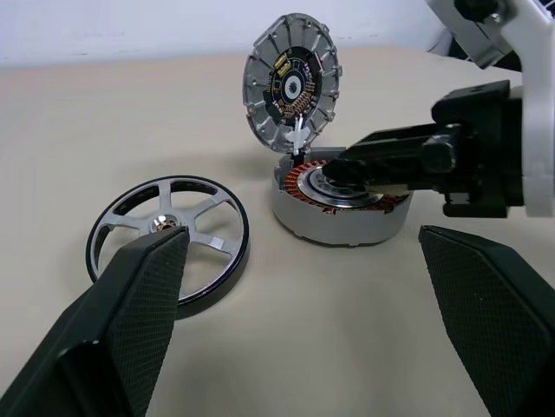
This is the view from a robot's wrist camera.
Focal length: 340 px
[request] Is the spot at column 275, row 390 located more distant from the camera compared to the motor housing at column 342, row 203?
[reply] nope
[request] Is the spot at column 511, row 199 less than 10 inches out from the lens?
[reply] yep
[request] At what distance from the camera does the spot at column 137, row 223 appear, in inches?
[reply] 7.1 inches
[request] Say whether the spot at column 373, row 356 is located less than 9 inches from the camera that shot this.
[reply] yep
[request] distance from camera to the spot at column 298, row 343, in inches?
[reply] 6.2 inches
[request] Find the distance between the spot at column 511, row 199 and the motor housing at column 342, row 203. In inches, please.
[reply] 3.4 inches
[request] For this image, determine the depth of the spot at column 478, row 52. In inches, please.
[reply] 5.6 inches
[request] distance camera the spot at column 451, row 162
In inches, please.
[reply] 5.4 inches
